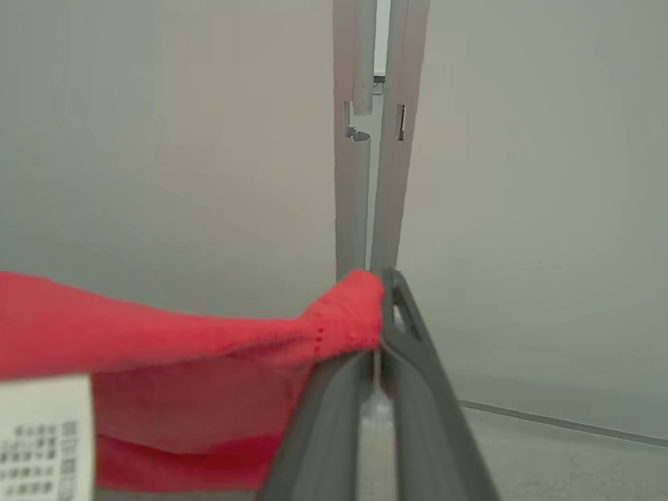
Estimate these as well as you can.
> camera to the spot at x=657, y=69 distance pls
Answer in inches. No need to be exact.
about 13 inches
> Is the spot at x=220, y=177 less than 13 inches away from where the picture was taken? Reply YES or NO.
NO
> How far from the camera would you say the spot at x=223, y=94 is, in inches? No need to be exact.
about 16 inches
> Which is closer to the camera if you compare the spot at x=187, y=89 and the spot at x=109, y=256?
the spot at x=187, y=89
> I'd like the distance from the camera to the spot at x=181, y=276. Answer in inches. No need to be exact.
about 22 inches
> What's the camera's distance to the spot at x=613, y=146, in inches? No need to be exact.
about 14 inches
